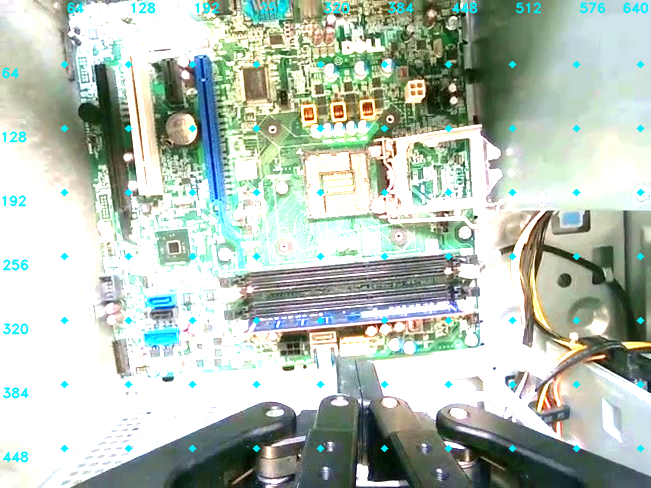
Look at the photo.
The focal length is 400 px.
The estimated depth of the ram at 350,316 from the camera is 24.8 cm.
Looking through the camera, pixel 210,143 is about 25.0 cm away.
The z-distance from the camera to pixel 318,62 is 25.2 cm.
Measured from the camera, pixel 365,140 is 25.6 cm away.
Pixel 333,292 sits 26.1 cm from the camera.
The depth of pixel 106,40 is 24.9 cm.
